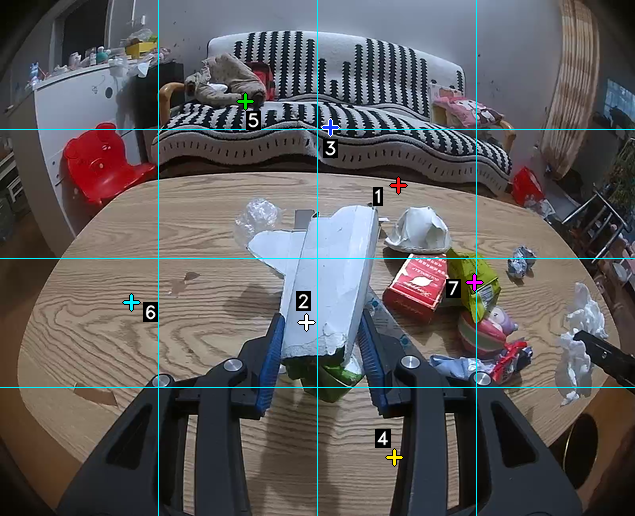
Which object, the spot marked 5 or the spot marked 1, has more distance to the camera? the spot marked 5
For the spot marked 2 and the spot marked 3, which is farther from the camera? the spot marked 3
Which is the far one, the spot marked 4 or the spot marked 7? the spot marked 7
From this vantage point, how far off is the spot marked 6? ~22.1 cm
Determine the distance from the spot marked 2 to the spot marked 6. ~24.5 cm
